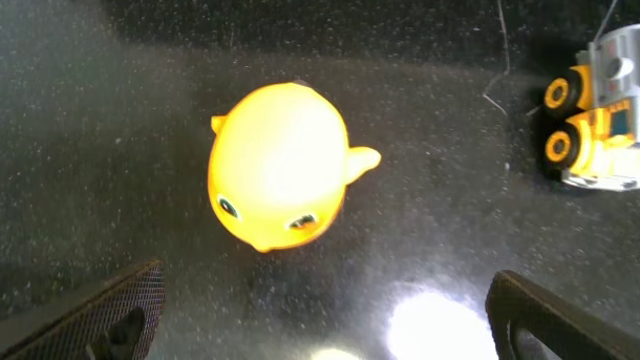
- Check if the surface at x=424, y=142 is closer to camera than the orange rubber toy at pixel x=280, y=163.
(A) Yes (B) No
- B
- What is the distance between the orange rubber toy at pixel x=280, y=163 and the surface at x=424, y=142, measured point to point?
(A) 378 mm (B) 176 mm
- B
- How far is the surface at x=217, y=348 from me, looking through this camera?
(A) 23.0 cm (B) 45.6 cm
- A
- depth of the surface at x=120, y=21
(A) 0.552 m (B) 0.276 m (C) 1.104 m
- B
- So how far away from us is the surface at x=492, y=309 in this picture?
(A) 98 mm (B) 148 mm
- A
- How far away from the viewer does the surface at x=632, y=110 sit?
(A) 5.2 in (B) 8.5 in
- B
